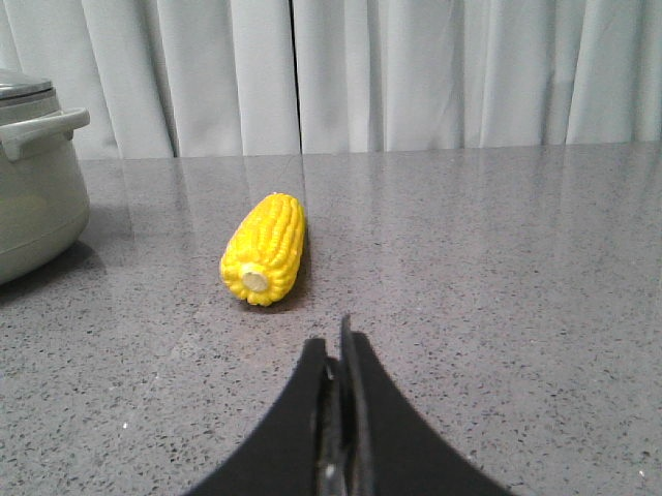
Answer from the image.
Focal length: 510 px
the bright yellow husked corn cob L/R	left
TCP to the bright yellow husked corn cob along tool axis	8.0 in
